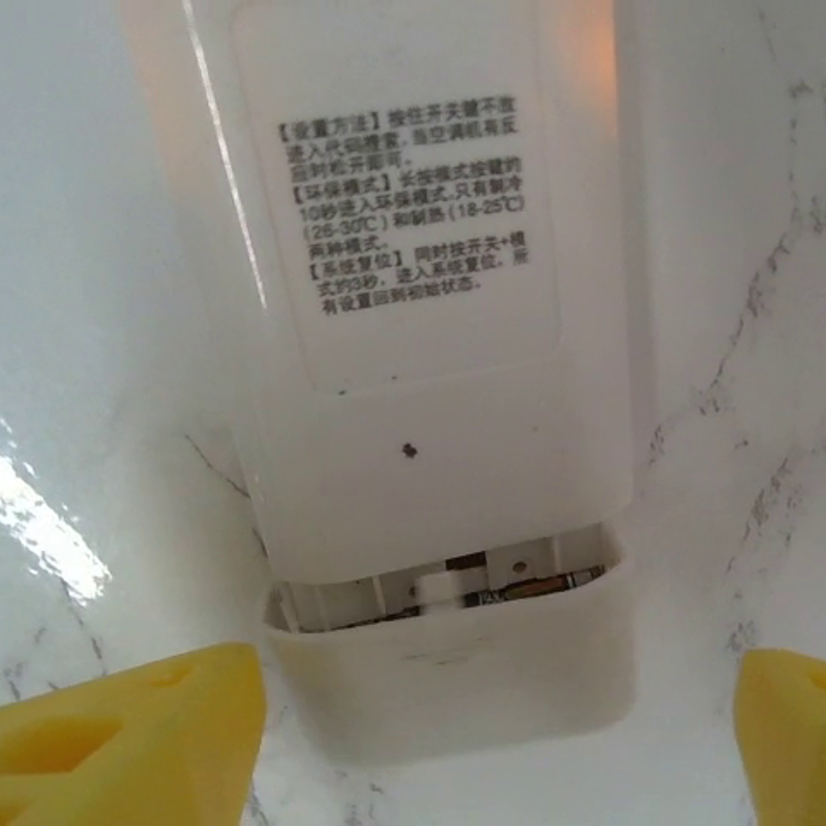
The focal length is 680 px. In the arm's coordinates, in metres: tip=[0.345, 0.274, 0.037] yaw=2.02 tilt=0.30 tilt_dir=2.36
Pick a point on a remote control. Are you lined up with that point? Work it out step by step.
Remote control: pixel (444, 345)
Where the gripper would land: (486, 648)
Error right in the image ≈ -0.006 m
Error up in the image ≈ 0.046 m
Image right, in the arm's axes = (cos(yaw), sin(yaw)) = (cos(2.02), sin(2.02)) = (-0.434, 0.901)
Image up, in the arm's axes = (-sin(yaw), cos(yaw)) = (-0.901, -0.434)
Move = error right × image right + error up × image up = -0.006 × (-0.434, 0.901) + 0.046 × (-0.901, -0.434) = (-0.039, -0.025) m
New position = tip + move = (0.345, 0.274) + (-0.039, -0.025) = (0.306, 0.249) m
Distance to move = √((-0.039)² + (-0.025)²) = 0.046 m
Lined up (within 0.02 m)? 0.046 ≥ 0.02, so no
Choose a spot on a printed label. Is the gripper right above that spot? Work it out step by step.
Printed label: pixel (410, 207)
Where the gripper would land: (486, 648)
Error right in the image ≈ -0.009 m
Error up in the image ≈ 0.062 m
Image right, in the arm's axes = (cos(yaw), sin(yaw)) = (cos(2.02), sin(2.02)) = (-0.434, 0.901)
Image up, in the arm's axes = (-sin(yaw), cos(yaw)) = (-0.901, -0.434)
Move = error right × image right + error up × image up = -0.009 × (-0.434, 0.901) + 0.062 × (-0.901, -0.434) = (-0.052, -0.035) m
New position = tip + move = (0.345, 0.274) + (-0.052, -0.035) = (0.293, 0.239) m
Distance to move = √((-0.052)² + (-0.035)²) = 0.063 m
Lined up (within 0.02 m)? 0.063 ≥ 0.02, so no
